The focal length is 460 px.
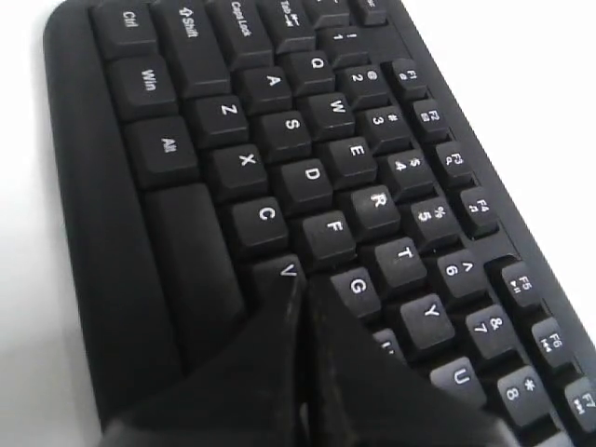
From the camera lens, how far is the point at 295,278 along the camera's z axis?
0.113 meters

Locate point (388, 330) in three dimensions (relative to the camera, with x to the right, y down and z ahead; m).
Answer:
(0.026, 0.036, 0.130)

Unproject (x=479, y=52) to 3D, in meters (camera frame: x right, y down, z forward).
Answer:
(0.091, -0.076, 0.231)

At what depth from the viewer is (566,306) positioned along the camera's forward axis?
6.10 inches

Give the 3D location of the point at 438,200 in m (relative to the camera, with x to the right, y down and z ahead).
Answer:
(0.048, -0.001, 0.155)

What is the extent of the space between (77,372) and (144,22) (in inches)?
4.32

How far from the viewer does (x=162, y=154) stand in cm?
13.6

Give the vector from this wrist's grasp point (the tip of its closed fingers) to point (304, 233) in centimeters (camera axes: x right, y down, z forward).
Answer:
(0.1, -2.5, 1.6)

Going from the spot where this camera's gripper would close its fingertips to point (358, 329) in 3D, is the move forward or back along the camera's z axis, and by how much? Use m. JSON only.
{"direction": "back", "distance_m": 0.032}

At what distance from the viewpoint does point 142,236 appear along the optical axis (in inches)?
5.01

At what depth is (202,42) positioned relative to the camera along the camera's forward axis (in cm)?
15.6

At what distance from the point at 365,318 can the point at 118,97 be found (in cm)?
9.9

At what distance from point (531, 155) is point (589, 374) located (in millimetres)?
103

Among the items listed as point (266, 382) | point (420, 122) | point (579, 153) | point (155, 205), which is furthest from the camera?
point (579, 153)

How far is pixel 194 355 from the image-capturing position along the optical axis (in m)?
0.117

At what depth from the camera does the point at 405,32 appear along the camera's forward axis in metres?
0.191

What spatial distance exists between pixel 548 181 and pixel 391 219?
4.11 inches

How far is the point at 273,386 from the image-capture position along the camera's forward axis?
0.066 meters

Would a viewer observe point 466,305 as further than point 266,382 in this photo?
Yes

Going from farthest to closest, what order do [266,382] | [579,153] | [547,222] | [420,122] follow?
[579,153] → [547,222] → [420,122] → [266,382]

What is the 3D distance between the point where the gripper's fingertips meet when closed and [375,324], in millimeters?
25

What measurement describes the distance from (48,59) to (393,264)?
128 mm

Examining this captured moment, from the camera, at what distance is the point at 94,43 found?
0.490 ft

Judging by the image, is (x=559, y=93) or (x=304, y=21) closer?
(x=304, y=21)

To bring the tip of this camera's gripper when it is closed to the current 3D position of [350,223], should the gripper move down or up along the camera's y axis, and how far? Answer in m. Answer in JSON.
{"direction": "up", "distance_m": 0.028}

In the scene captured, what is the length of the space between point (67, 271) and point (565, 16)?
291mm

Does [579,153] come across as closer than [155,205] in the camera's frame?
No
